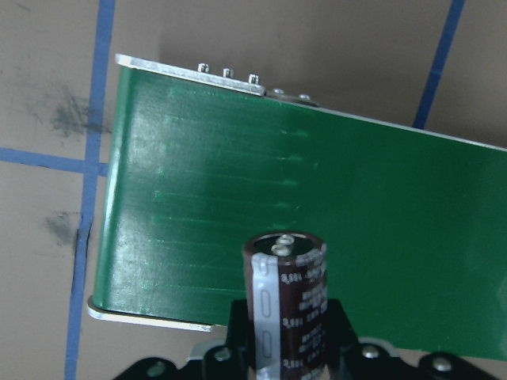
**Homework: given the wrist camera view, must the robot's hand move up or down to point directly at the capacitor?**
up

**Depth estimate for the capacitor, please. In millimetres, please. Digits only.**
130

